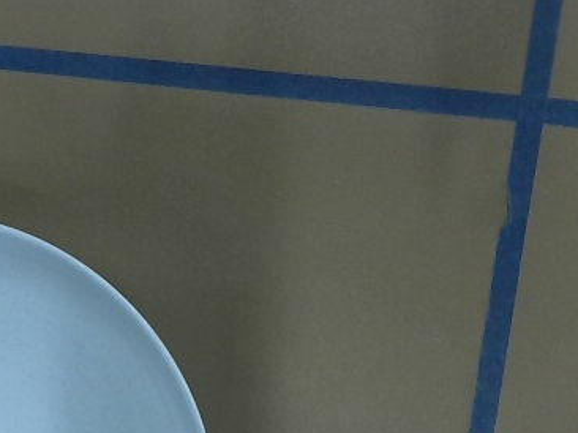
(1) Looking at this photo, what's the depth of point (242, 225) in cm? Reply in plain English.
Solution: The range from the camera to point (242, 225) is 29.6 centimetres.
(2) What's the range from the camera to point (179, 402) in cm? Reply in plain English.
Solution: Point (179, 402) has a depth from the camera of 26.9 centimetres.
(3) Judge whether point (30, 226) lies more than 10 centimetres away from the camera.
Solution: yes
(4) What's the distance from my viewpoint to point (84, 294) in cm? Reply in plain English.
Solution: Point (84, 294) lies at roughly 27.6 centimetres from the camera.
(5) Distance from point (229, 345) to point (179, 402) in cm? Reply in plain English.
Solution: The distance of point (179, 402) from point (229, 345) is about 3.8 centimetres.
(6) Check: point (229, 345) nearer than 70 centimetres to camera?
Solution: yes
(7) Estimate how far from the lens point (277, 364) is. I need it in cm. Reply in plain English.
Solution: The range from the camera to point (277, 364) is 29.8 centimetres.
